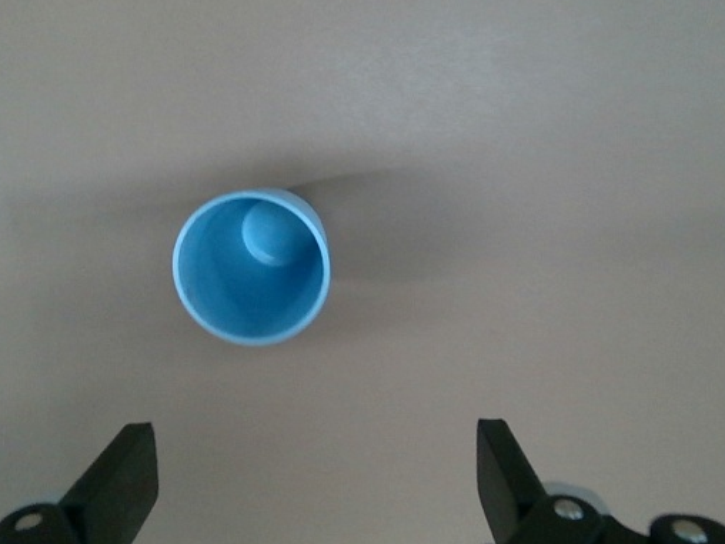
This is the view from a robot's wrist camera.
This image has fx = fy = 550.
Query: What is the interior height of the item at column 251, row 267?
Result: 10.7 centimetres.
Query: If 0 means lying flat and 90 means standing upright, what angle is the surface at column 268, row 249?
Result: 2°.
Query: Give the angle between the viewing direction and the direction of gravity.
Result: 14°.
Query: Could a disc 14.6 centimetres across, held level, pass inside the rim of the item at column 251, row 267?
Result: No.
